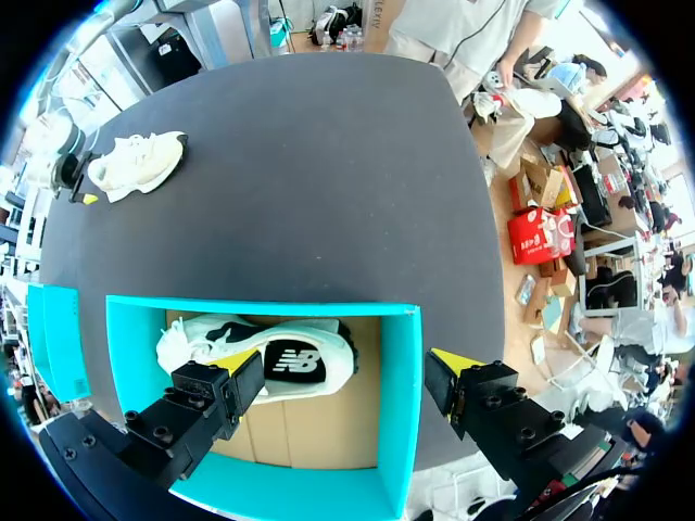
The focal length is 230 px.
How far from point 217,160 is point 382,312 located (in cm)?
39.4

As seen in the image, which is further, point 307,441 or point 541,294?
point 541,294

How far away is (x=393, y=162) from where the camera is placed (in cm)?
36.8

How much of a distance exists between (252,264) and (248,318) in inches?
3.20

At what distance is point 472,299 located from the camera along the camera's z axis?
341 millimetres

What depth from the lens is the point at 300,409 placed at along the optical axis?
0.293 m

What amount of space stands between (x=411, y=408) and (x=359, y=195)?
0.303 meters

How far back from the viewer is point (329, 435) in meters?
0.288

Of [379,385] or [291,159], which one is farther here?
[291,159]

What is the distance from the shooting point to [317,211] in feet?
1.133

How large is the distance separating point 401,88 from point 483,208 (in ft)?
1.093

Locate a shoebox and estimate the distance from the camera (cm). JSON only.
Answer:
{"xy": [401, 380], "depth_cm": 21.8}

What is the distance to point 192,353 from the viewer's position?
217 millimetres

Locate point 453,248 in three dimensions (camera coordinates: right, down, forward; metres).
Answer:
(0.178, -0.029, 0.351)

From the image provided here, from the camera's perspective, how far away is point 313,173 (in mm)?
355

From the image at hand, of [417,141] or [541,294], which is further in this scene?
[541,294]

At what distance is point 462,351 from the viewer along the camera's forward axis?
326 millimetres

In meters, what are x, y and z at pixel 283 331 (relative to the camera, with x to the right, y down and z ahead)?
(-0.064, 0.069, 0.227)
